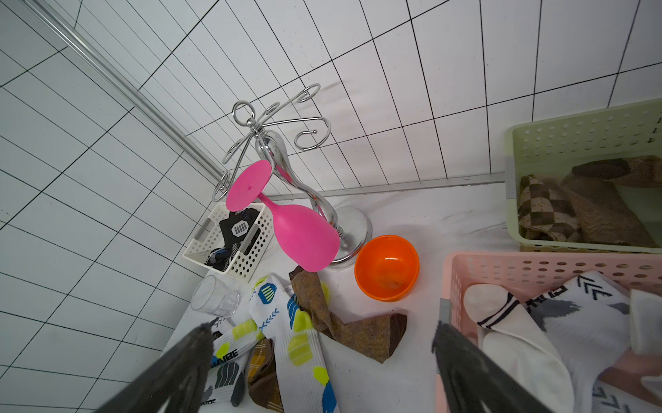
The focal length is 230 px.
[request] How far apart are the jaw tips and the glossy orange bowl at (387, 267)?
[reply] 364 millimeters
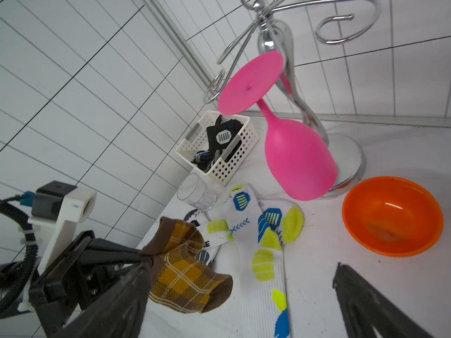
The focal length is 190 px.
[request] How far apart are the jaw tips and the argyle brown sock at (189, 288)?
[reply] 216 millimeters
